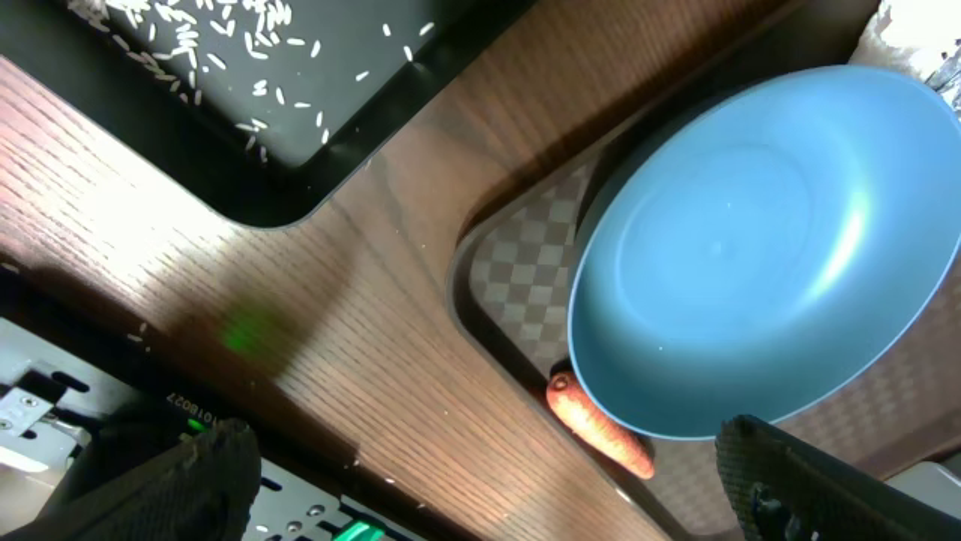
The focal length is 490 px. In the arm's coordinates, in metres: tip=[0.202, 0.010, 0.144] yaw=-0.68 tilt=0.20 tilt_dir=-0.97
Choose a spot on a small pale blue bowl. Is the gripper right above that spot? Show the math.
Small pale blue bowl: at (772, 245)
Spot straight below the gripper: (419, 185)
Error right in the picture ≈ 0.195 m
Error up in the picture ≈ -0.043 m
Picture right, in the arm's axes = (cos(yaw), sin(yaw)) = (cos(-0.68), sin(-0.68)) = (0.778, -0.629)
Picture up, in the arm's axes = (-sin(yaw), cos(yaw)) = (0.629, 0.778)
Move = error right * picture right + error up * picture up = 0.195 * (0.778, -0.629) + (-0.043) * (0.629, 0.778) = (0.125, -0.156) m
Target = tip + move = (0.202, 0.010) + (0.125, -0.156) = (0.327, -0.146) m
Distance to move = sqrt(0.125^2 + (-0.156)^2) = 0.200 m
Lined up (within 0.02 m)? 0.200 >= 0.02, so no
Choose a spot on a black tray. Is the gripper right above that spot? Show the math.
Black tray: at (185, 137)
Spot straight below the gripper: (419, 185)
Error right in the picture ≈ -0.089 m
Error up in the picture ≈ 0.029 m
Picture right, in the arm's axes = (cos(yaw), sin(yaw)) = (cos(-0.68), sin(-0.68)) = (0.778, -0.629)
Picture up, in the arm's axes = (-sin(yaw), cos(yaw)) = (0.629, 0.778)
Move = error right * picture right + error up * picture up = -0.089 * (0.778, -0.629) + 0.029 * (0.629, 0.778) = (-0.051, 0.079) m
Target = tip + move = (0.202, 0.010) + (-0.051, 0.079) = (0.151, 0.089) m
Distance to move = sqrt((-0.051)^2 + 0.079^2) = 0.094 m
Lined up (within 0.02 m)? 0.094 >= 0.02, so no
